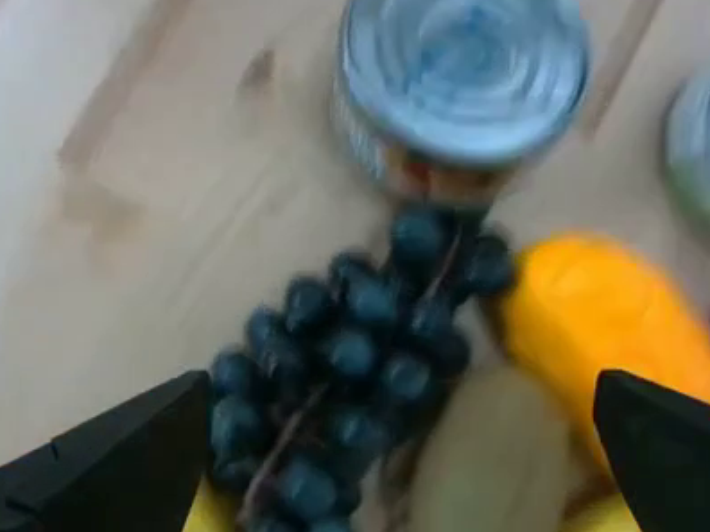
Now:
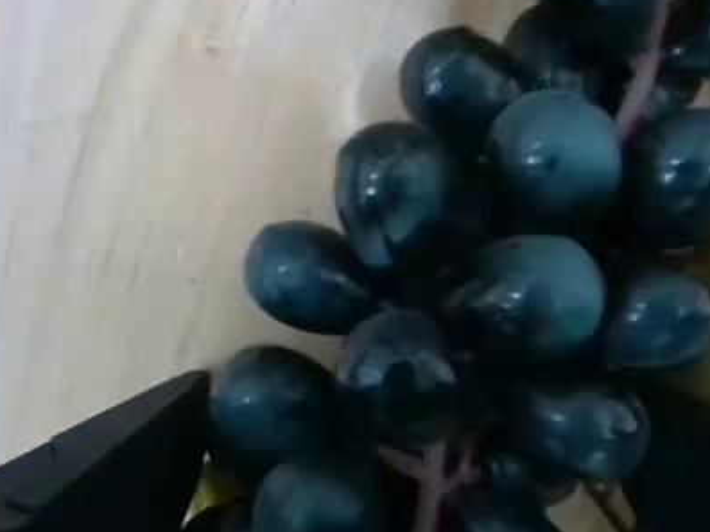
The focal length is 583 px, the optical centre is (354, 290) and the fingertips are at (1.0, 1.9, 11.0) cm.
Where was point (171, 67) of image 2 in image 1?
[234, 244]
